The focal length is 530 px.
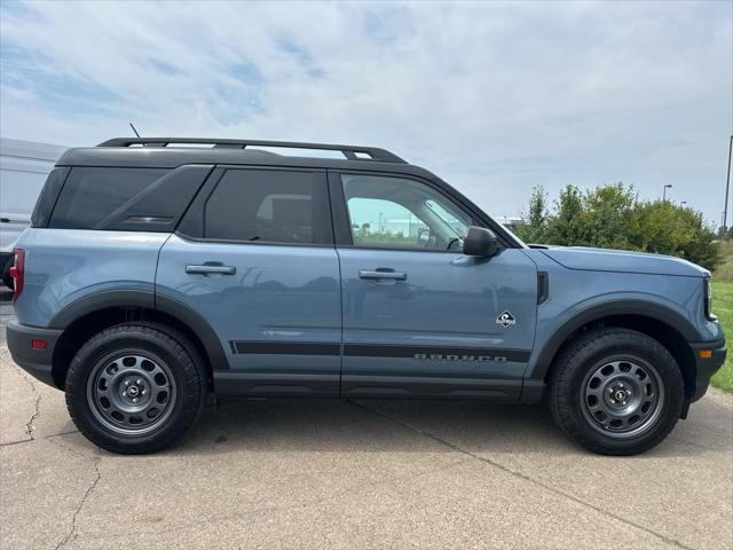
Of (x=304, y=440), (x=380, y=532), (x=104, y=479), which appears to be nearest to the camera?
(x=380, y=532)

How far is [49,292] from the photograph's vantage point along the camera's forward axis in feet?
11.1

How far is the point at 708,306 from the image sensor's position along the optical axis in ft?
11.8

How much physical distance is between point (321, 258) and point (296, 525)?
1561mm

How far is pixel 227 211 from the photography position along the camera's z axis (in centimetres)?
350

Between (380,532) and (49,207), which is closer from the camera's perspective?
(380,532)

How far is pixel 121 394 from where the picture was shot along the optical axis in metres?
3.45

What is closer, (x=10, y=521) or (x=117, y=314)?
(x=10, y=521)

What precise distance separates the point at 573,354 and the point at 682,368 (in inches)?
32.7

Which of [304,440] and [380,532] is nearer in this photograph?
[380,532]

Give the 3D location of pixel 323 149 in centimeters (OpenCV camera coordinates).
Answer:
(-30, -87, 366)

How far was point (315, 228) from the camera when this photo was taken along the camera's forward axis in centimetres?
350

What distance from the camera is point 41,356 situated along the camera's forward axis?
3.40 meters

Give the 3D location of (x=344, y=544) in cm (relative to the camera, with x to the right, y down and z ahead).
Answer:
(-11, 129, 251)

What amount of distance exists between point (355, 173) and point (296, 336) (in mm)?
1166

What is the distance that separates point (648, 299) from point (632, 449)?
1.01 meters

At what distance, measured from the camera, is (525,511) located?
9.24ft

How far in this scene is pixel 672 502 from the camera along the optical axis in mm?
2967

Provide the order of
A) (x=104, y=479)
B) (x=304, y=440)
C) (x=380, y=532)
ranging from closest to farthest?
(x=380, y=532) < (x=104, y=479) < (x=304, y=440)

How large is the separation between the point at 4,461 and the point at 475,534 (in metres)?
2.91

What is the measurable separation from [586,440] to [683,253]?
23097 mm

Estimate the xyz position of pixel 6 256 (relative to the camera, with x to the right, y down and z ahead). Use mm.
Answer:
(-6098, -320, 8898)

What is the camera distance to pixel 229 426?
12.8 feet
